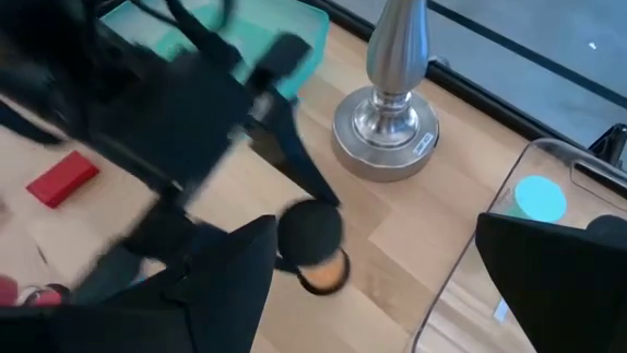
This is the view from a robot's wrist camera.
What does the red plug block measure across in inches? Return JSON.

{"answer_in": 1.5}

